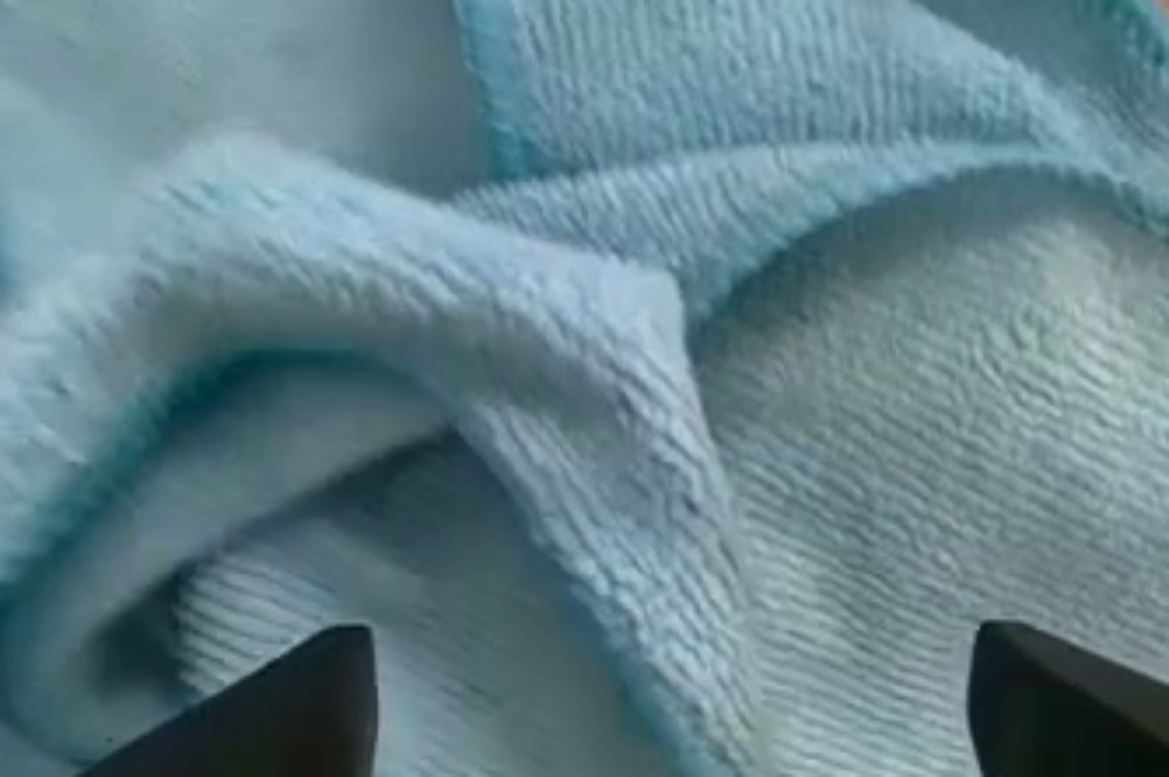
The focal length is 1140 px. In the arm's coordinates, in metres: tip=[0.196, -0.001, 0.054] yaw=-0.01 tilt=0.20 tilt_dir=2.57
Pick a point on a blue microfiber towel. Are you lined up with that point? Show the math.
Blue microfiber towel: at (953, 295)
Going straight down, the gripper lands at: (725, 502)
Error right in the picture ~ 0.030 m
Error up in the picture ~ 0.030 m
Picture right, in the arm's axes = (cos(yaw), sin(yaw)) = (cos(-0.01), sin(-0.01)) = (1.000, -0.010)
Picture up, in the arm's axes = (-sin(yaw), cos(yaw)) = (0.010, 1.000)
Move = error right * picture right + error up * picture up = 0.030 * (1.000, -0.010) + 0.030 * (0.010, 1.000) = (0.030, 0.030) m
Goal = tip + move = (0.196, -0.001) + (0.030, 0.030) = (0.226, 0.029) m
Length of the move = sqrt(0.030**2 + 0.030**2) = 0.042 m
Lined up (within 0.02 m)? 0.042 >= 0.02, so no
